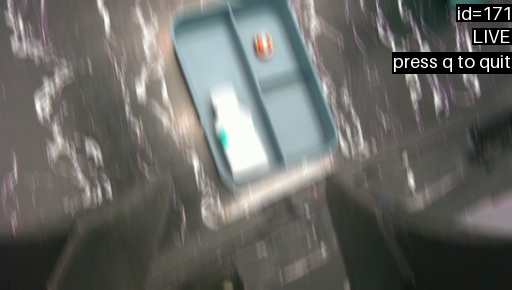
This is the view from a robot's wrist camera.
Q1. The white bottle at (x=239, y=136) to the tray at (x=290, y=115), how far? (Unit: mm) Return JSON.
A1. {"value_mm": 91}

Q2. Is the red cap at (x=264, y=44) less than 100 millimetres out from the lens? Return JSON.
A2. {"value": false}

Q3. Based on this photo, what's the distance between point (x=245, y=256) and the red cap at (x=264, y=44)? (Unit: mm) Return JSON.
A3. {"value_mm": 272}

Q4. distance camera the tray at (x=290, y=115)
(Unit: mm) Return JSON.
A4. {"value_mm": 347}

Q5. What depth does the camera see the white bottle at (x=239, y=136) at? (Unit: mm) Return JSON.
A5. {"value_mm": 293}

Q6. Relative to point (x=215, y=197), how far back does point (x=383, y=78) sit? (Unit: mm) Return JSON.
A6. {"value_mm": 62}

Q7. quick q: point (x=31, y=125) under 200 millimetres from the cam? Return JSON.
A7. {"value": false}

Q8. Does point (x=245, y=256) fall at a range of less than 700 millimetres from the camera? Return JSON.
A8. {"value": true}

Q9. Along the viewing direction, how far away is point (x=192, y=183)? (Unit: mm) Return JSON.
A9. {"value_mm": 316}

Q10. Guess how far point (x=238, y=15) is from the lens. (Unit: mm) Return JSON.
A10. {"value_mm": 344}

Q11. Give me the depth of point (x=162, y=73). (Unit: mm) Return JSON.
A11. {"value_mm": 319}

